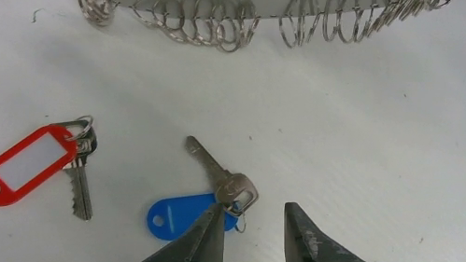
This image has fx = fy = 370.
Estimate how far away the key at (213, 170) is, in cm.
20.7
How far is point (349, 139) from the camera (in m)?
0.240
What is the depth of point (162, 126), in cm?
20.3
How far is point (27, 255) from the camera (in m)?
0.164
